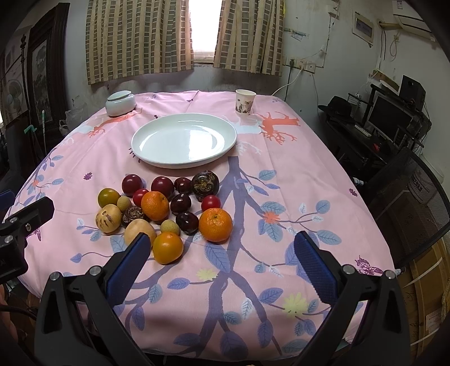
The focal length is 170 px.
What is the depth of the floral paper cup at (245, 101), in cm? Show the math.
Physical size ≈ 6.0 cm
Endpoints: (235, 100), (253, 103)
Size in pixels = √((253 - 235)² + (103 - 100)²) = 18 px
Distance = focal length × physical size / size in pixels = 170 × 6.0 / 18 = 56.7 cm
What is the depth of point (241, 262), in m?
0.209
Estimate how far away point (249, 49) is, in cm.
83.4
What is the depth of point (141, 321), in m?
0.128
